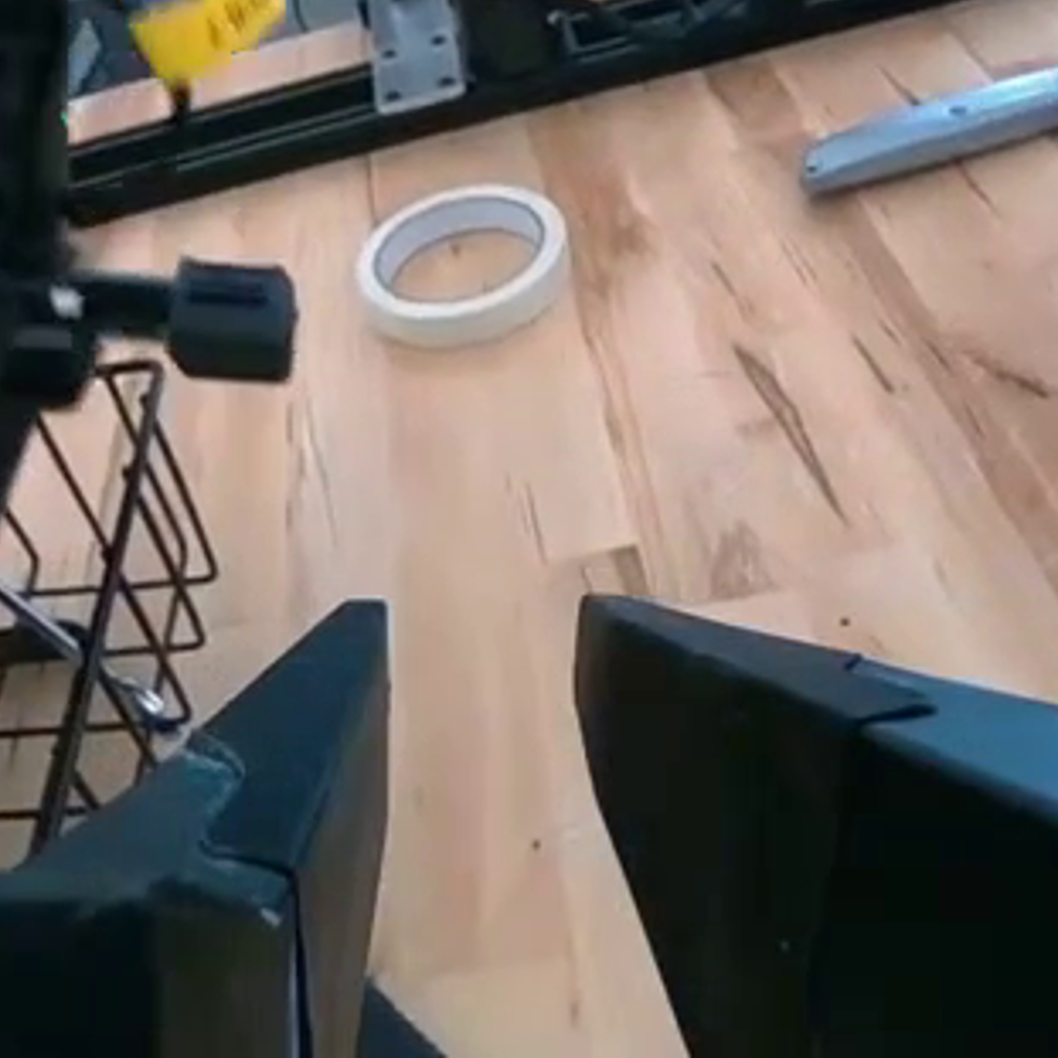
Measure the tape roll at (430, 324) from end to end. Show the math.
Actual size ~ 10.1 cm
Endpoints: (358, 267), (566, 267)
Apparent size = 566 - 358 = 208 px
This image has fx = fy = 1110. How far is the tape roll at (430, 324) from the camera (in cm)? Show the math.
Distance from the camera = focal length * actual size / apparent size = 1110 * 10.1 / 208 = 53.9 cm
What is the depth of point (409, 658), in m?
0.390
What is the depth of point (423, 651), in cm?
39.1
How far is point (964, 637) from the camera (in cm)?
34.2
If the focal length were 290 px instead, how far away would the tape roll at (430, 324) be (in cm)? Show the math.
Distance from the camera = focal length * actual size / apparent size = 290 * 10.1 / 208 = 14.1 cm
